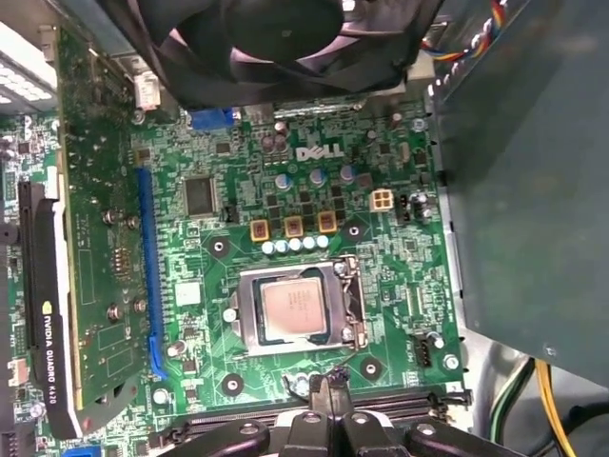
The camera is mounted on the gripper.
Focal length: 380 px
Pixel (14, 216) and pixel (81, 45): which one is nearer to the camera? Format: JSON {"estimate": "pixel (81, 45)"}
